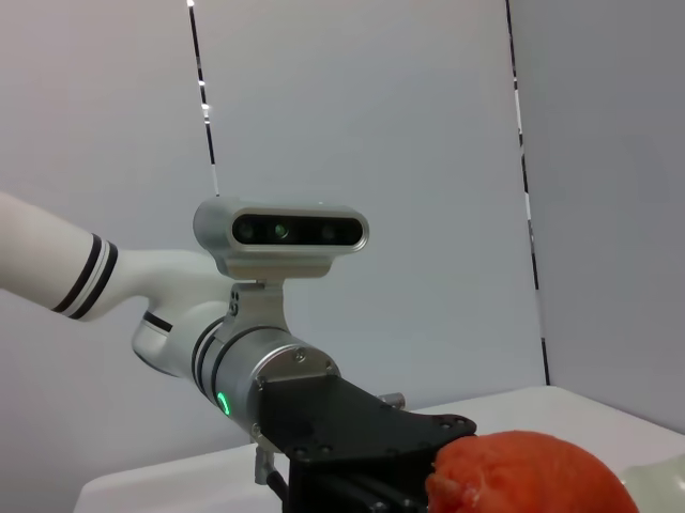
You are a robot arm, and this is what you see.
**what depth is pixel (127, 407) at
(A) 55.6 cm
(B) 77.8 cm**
(B) 77.8 cm

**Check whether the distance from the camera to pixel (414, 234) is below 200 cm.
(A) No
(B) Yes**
(B) Yes

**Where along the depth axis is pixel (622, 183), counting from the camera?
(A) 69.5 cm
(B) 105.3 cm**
(A) 69.5 cm

